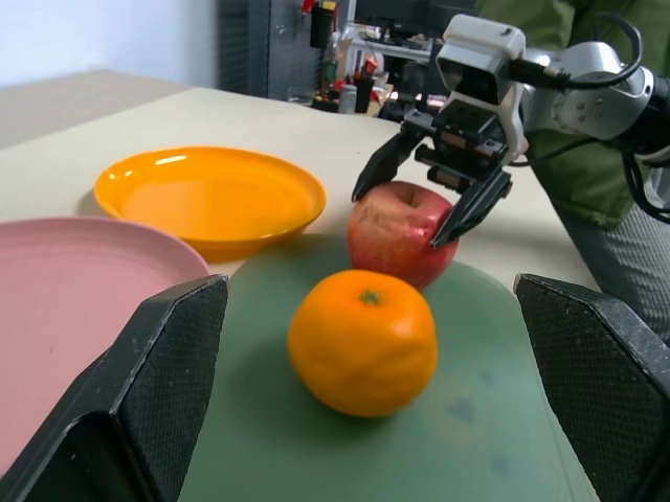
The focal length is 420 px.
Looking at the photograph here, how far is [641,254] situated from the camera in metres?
0.674

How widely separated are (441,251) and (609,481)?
204 mm

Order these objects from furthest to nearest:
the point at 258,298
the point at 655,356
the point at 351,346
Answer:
the point at 258,298
the point at 351,346
the point at 655,356

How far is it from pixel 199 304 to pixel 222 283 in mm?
15

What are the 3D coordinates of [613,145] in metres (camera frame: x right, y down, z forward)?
(0.238, -0.092, 0.348)

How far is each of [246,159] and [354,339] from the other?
0.330 m

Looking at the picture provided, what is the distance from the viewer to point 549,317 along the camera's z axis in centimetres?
8.6

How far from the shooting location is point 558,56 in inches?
12.60

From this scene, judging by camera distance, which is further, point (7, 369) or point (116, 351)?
point (7, 369)

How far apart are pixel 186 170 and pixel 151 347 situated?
1.322 feet

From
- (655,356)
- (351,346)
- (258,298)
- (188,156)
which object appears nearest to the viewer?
(655,356)

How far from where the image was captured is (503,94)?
0.859 feet

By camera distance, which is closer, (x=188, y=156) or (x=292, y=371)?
(x=292, y=371)

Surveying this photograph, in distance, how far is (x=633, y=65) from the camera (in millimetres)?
290

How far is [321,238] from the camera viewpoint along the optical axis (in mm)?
350

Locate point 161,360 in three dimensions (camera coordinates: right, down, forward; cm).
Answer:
(-2.8, 1.8, 6.7)

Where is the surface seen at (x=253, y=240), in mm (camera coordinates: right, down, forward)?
(-61, -10, 312)

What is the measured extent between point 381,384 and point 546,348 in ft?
0.340

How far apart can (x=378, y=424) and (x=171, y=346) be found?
152 mm

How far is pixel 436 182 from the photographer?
0.322 m

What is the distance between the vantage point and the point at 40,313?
23.3 cm

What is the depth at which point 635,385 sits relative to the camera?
0.062 metres

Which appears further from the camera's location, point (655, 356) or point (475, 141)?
point (475, 141)
